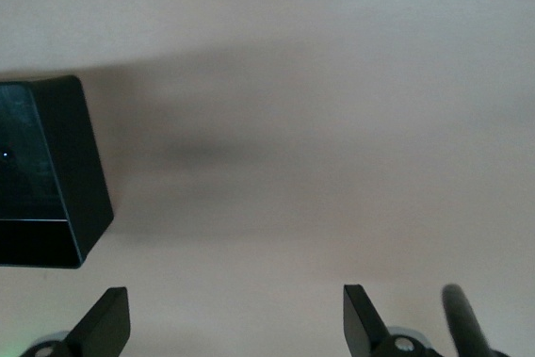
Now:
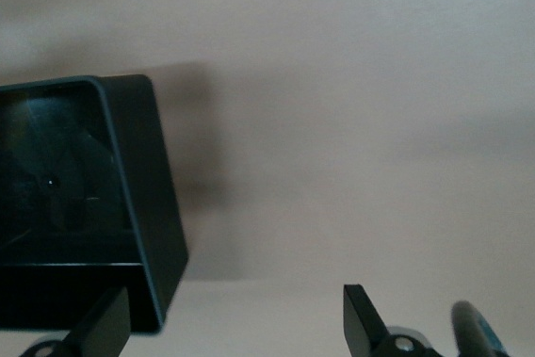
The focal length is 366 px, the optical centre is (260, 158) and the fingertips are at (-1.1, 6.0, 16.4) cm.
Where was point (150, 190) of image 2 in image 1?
[75, 165]
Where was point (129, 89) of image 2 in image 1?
[57, 87]
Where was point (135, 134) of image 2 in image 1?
[61, 121]
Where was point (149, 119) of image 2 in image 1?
[76, 109]
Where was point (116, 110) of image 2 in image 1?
[43, 105]
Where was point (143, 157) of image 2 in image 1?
[69, 139]
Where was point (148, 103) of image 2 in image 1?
[76, 96]
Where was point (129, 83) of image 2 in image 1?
[57, 83]
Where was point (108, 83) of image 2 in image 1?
[37, 85]
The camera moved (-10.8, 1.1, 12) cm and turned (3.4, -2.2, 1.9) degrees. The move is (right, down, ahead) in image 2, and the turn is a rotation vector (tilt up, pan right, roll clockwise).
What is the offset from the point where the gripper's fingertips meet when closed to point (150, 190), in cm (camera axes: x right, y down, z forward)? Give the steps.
In image 1: (75, 165)
Lens distortion: small
Corrected for the turn = (75, 165) rotated by (-3.4, 2.2, -1.9) degrees = (92, 192)
Disparity in x = 92 - 150 = -58 px
Pixels from centre = 92 - 260 = -168 px
Depth = (focal length * move right - pixels from centre * move ahead) / disparity = (366 * (-10.8) - (-168) * 12) / (-58) = (-3952.8 - (-2016)) / (-58) = -1936.8 / (-58) = 33.4 cm
Right of the camera = (x - centre x) * depth / focal length = (150 - 260) * 33.4 / 366 = -10.0 cm
Down from the camera = (y - centre y) * depth / focal length = (190 - 158) * 33.4 / 366 = 2.9 cm
Offset = (right, down, depth) - fingertips = (-10.0, 2.9, 33.4) - (-1.1, 6.0, 16.4) = (-8.9, -3.1, 17.0) cm
Between the fingers? no
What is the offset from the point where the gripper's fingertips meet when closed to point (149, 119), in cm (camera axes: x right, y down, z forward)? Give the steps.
In image 1: (76, 109)
Lens distortion: small
Corrected for the turn = (76, 109) rotated by (-3.4, 2.2, -1.9) degrees = (93, 137)
Disparity in x = 93 - 149 = -56 px
Pixels from centre = 93 - 260 = -167 px
Depth = (focal length * move right - pixels from centre * move ahead) / disparity = (366 * (-10.8) - (-167) * 12) / (-56) = (-3952.8 - (-2004)) / (-56) = -1948.8 / (-56) = 34.8 cm
Right of the camera = (x - centre x) * depth / focal length = (149 - 260) * 34.8 / 366 = -10.6 cm
Down from the camera = (y - centre y) * depth / focal length = (119 - 158) * 34.8 / 366 = -3.7 cm
Offset = (right, down, depth) - fingertips = (-10.6, -3.7, 34.8) - (-1.1, 6.0, 16.4) = (-9.5, -9.7, 18.4) cm
Between the fingers? no
